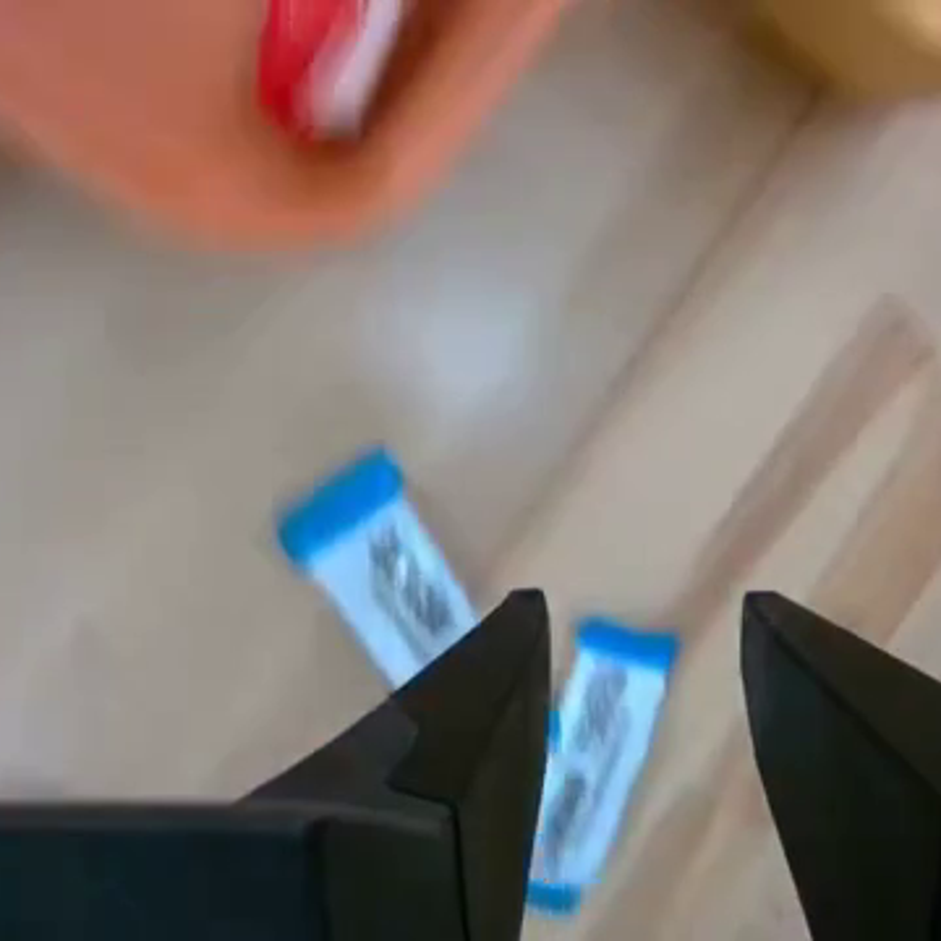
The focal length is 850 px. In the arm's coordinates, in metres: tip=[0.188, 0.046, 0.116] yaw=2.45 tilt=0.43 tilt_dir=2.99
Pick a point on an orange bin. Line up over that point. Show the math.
Orange bin: at (108, 79)
Spot straight below the gripper: (435, 492)
Offset right in the image ≈ -0.072 m
Offset up in the image ≈ 0.096 m
Image right, in the arm's axes = (cos(yaw), sin(yaw)) = (cos(2.45), sin(2.45)) = (-0.770, 0.638)
Image up, in the arm's axes = (-sin(yaw), cos(yaw)) = (-0.638, -0.770)
Move = offset right * image right + offset up * image up = -0.072 * (-0.770, 0.638) + 0.096 * (-0.638, -0.770) = (-0.006, -0.120) m
Goal = tip + move = (0.188, 0.046) + (-0.006, -0.120) = (0.182, -0.074) m
Length of the move = sqrt((-0.006)^2 + (-0.120)^2) = 0.120 m
Already lined up (within 0.02 m)? 0.120 >= 0.02, so no
